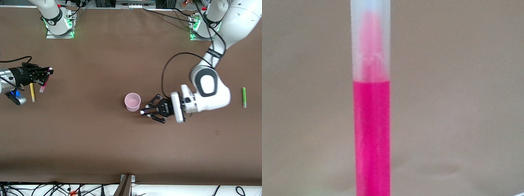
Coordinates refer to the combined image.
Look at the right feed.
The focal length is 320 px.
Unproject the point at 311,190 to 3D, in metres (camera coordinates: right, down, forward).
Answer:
(-0.202, 0.230, 0.768)

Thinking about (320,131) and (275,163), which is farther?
(275,163)

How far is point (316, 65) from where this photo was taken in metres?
0.495

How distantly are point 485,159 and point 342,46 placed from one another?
0.412 m

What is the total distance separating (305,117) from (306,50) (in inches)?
5.87

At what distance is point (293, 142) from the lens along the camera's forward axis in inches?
24.78

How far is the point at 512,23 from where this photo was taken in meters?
0.452

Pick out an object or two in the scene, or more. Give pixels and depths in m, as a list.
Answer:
- magenta pen (371,142): 0.124 m

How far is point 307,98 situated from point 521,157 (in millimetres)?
476

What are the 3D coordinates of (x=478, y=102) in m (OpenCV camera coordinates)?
(0.150, 0.008, 0.561)

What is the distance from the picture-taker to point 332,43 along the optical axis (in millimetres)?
467

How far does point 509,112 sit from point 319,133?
35.9 cm

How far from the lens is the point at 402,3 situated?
427 millimetres

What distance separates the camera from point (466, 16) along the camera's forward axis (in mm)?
443

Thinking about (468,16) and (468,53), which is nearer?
(468,16)

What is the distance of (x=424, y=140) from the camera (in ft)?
2.091

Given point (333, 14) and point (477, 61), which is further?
point (477, 61)

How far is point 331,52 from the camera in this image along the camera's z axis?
478mm
